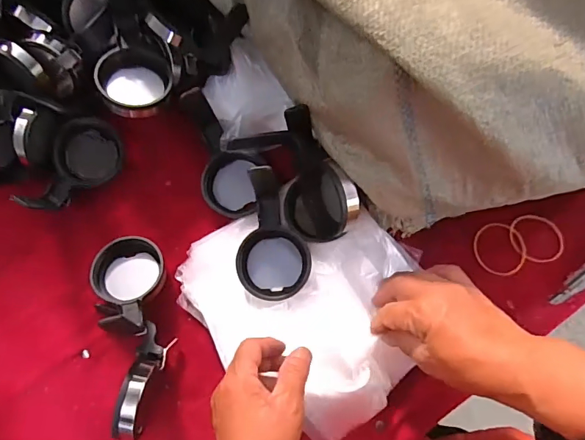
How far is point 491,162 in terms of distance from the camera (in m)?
0.339

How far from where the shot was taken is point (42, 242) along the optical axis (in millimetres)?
441

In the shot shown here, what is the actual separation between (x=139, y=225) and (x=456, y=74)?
12.66 inches

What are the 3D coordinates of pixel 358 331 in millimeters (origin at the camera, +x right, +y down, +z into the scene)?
(59, 100, 394)

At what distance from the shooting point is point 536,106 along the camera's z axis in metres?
0.313

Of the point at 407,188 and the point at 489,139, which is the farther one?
the point at 407,188

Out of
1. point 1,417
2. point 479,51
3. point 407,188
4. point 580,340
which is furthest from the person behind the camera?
point 580,340

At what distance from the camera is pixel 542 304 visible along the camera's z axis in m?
0.433

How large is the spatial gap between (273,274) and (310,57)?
199 mm

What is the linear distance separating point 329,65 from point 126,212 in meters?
0.249

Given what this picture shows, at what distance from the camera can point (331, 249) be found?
427 millimetres

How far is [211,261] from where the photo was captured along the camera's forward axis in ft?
1.383

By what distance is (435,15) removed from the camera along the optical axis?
11.94 inches

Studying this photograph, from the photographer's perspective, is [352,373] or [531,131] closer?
[531,131]

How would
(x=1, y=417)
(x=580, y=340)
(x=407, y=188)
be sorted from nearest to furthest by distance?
(x=407, y=188) → (x=1, y=417) → (x=580, y=340)

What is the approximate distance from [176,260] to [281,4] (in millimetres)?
255

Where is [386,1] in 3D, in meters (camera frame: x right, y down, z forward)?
(0.062, -0.145, 0.301)

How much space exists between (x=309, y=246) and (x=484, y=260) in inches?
6.76

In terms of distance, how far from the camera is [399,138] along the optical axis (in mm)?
349

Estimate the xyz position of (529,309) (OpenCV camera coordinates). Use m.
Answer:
(0.229, 0.087, 0.434)

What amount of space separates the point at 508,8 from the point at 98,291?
0.413 meters

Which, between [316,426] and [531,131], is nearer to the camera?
[531,131]

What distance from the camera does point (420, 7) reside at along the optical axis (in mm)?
305
